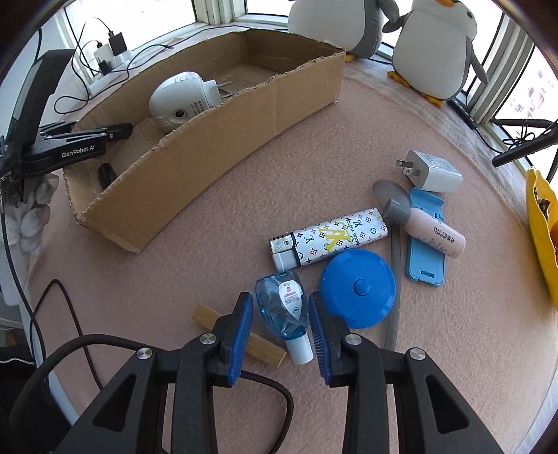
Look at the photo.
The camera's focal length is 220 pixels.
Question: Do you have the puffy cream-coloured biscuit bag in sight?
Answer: Nope.

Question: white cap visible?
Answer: Yep.

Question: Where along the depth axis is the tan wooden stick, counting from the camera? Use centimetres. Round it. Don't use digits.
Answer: Eleven centimetres.

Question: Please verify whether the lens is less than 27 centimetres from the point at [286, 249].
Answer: Yep.

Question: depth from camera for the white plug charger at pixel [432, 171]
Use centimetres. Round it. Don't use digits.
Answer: Thirteen centimetres.

